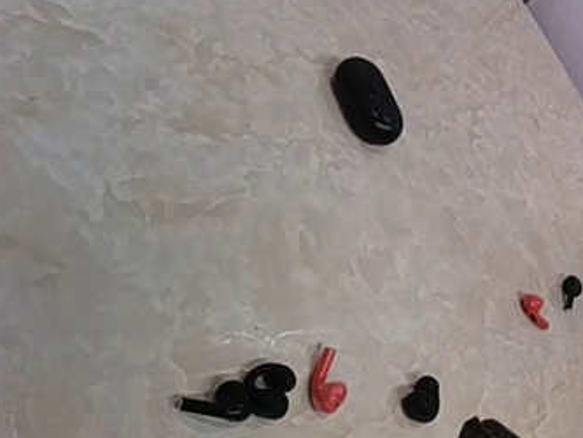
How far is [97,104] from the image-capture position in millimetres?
298

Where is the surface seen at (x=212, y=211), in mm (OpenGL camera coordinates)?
(-40, 4, -309)

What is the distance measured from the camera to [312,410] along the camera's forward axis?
289 millimetres

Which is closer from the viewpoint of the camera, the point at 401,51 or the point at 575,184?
the point at 401,51

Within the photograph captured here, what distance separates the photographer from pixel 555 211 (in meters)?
0.533

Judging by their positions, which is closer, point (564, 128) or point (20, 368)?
point (20, 368)

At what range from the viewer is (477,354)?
0.376m

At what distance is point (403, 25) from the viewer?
52.9 centimetres

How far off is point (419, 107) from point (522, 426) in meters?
0.247

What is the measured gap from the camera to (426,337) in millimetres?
357

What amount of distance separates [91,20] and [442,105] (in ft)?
0.961

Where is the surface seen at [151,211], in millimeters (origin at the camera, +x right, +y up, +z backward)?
(-66, 3, -288)

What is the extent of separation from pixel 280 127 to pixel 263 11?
0.338ft

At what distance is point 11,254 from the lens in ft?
0.778

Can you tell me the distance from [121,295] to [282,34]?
9.27 inches

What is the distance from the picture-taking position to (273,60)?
1.302ft

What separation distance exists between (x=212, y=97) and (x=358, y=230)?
115mm

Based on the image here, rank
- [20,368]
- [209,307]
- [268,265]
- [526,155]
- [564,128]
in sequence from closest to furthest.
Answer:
1. [20,368]
2. [209,307]
3. [268,265]
4. [526,155]
5. [564,128]

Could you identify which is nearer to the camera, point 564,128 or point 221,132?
point 221,132

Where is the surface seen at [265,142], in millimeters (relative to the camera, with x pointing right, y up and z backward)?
(-15, 44, -354)

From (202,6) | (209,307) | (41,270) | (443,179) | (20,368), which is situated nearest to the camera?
(20,368)

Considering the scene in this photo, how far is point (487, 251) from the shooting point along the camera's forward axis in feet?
1.428

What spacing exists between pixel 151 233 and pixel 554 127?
496mm
